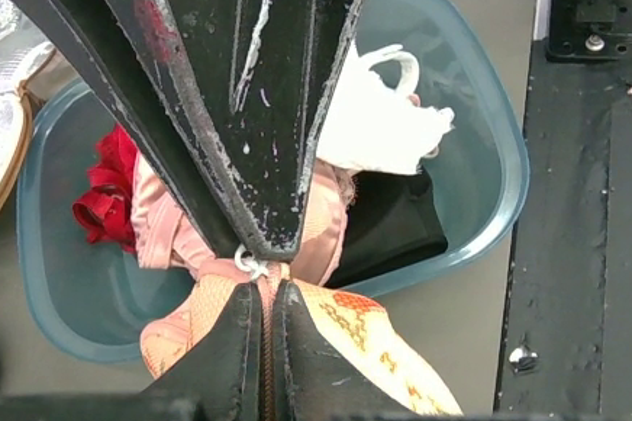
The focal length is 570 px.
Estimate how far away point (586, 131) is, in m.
0.43
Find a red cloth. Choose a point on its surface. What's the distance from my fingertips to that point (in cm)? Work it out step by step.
Where the fingertips would meet: pixel (268, 299), depth ≈ 14.9 cm
Red cloth: pixel (102, 211), depth ≈ 46.4 cm
Ahead = object depth − fingertip depth = 46.4 − 14.9 = 31.5 cm
Right of the fingertips ≈ -13.5 cm
Down from the fingertips ≈ -3.1 cm
Straight-line distance = √(ahead² + right² + down²) = √(31.5² + (-13.5)² + (-3.1)²) = 34.4 cm
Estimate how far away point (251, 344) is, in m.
0.10
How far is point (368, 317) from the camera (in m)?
0.15
